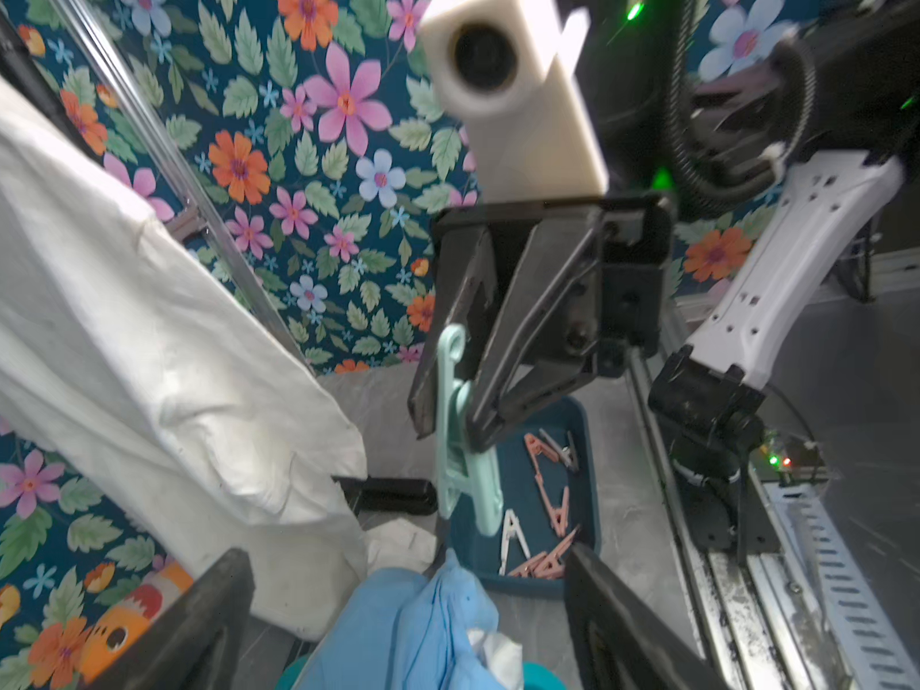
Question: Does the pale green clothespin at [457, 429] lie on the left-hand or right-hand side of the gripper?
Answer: right

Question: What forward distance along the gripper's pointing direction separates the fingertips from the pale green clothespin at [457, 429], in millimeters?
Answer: ~45 millimeters

